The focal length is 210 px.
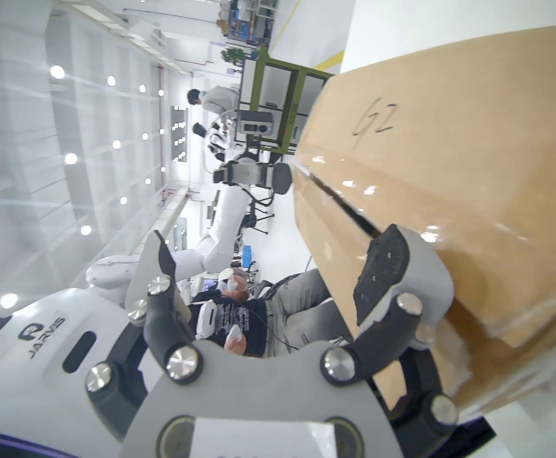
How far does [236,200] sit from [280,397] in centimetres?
53.1

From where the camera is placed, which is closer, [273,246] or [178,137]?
[273,246]

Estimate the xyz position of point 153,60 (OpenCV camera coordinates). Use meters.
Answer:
(-3.009, -4.418, 5.275)

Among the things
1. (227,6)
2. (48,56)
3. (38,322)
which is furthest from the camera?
(227,6)

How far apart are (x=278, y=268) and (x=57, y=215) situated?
4.032 m

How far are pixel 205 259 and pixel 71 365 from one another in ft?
1.143

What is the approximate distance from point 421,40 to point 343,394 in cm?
47.4

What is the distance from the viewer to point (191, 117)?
567.1cm

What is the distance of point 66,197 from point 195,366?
522.7 centimetres

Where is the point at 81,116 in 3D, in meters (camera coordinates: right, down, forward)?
(-3.521, -2.113, 3.780)

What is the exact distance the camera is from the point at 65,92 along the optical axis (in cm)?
341.0

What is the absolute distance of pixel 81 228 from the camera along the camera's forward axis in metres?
4.042

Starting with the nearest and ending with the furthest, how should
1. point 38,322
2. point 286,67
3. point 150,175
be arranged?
point 38,322 → point 286,67 → point 150,175

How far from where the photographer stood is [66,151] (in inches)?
142.14

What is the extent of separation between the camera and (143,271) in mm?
96

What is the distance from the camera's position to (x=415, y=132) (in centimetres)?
12.1

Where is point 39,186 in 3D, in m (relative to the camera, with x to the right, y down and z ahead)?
(-3.775, -0.667, 3.276)

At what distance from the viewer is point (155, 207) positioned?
19.098 ft

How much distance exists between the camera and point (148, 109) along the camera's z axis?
17.751 ft

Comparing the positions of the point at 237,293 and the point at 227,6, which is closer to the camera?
the point at 237,293

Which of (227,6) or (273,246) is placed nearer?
(273,246)

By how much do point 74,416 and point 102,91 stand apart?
5829mm

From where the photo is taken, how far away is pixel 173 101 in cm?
569.9
